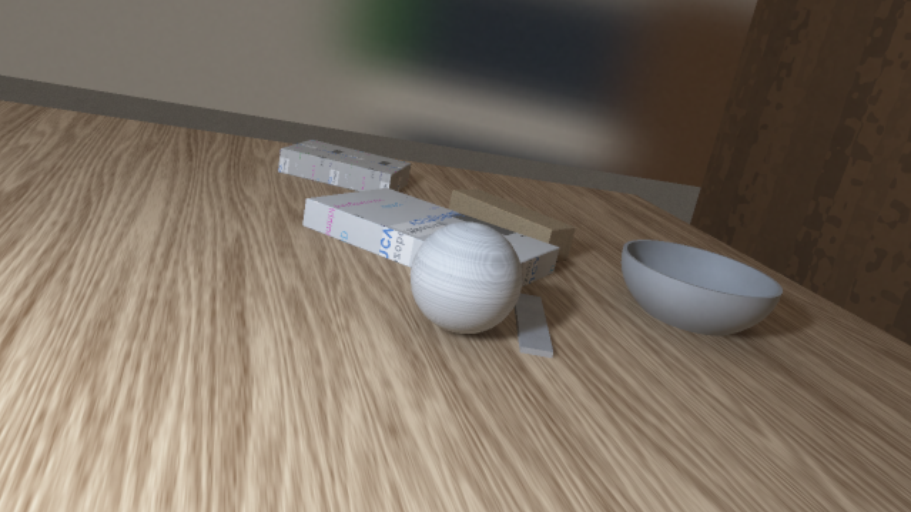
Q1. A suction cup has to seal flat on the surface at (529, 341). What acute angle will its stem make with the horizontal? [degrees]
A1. 88

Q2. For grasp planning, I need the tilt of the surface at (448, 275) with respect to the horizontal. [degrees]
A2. 74

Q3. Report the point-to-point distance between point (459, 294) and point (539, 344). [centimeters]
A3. 7.1

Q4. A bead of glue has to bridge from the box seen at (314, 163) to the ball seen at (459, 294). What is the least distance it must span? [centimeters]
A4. 28.5

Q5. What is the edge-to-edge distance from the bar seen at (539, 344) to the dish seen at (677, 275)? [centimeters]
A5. 7.5

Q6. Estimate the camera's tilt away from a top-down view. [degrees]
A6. 73

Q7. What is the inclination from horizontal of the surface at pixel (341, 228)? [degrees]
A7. 90

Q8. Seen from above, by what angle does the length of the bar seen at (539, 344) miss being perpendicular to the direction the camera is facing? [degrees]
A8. 88

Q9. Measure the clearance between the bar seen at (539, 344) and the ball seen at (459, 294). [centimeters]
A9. 1.7

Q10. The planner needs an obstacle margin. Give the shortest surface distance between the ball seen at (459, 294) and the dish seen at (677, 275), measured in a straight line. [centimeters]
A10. 12.4

